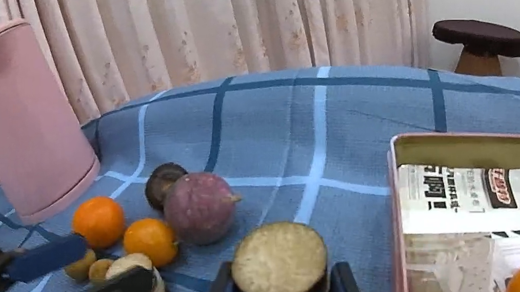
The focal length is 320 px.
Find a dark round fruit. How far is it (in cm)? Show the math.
Pixel: (164, 176)
Opposite edges: (149, 204), (176, 163)
Size in the image = √((176 - 149)² + (204 - 163)²) = 49 px
Real size ≈ 4.1 cm
Depth = focal length × real size / size in the image = 320 × 4.1 / 49 = 26.8 cm
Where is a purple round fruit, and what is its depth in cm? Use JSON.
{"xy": [199, 206], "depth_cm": 19.4}
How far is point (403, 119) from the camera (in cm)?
24.4
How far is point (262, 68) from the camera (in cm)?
124.8
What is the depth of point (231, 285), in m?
0.104
